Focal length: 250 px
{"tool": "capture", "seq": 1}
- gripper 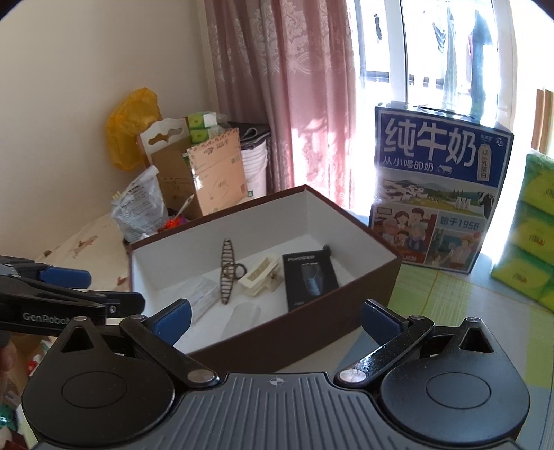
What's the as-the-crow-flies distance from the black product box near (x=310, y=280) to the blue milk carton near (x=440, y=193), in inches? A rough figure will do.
10 in or so.
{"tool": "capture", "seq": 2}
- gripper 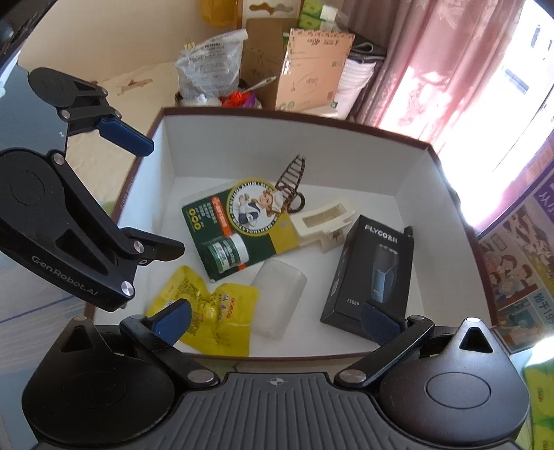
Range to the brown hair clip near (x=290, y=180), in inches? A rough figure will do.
It's 11 in away.
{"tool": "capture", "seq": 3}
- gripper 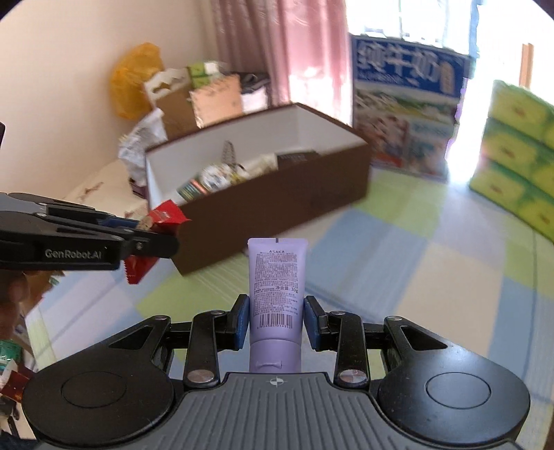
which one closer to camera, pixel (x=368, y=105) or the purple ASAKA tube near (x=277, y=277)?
The purple ASAKA tube near (x=277, y=277), it seems.
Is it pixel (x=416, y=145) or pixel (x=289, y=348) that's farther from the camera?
Pixel (x=416, y=145) is further away.
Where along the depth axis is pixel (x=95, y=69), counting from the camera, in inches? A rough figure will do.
Estimated at 41 in.
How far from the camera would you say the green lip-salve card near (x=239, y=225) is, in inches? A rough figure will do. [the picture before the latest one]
Close to 11 in.
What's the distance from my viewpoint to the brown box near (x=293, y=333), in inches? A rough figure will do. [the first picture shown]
11 in.
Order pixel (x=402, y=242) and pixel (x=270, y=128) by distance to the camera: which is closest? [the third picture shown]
Pixel (x=402, y=242), by the look of it.
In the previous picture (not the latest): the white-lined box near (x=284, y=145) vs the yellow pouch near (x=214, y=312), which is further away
The white-lined box is further away.
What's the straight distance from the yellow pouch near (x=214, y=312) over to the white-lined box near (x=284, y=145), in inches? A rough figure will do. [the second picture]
About 8 in, straight-line.
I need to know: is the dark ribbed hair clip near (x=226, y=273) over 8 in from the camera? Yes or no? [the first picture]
Yes
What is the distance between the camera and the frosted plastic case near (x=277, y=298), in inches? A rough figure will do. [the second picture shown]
The camera is 10 in from the frosted plastic case near (x=277, y=298).
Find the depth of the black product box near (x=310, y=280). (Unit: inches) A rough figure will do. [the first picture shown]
15 in.
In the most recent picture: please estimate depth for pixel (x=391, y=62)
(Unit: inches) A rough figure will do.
Its depth is about 13 in.
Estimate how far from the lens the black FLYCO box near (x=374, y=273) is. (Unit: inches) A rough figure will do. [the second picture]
About 10 in from the camera.
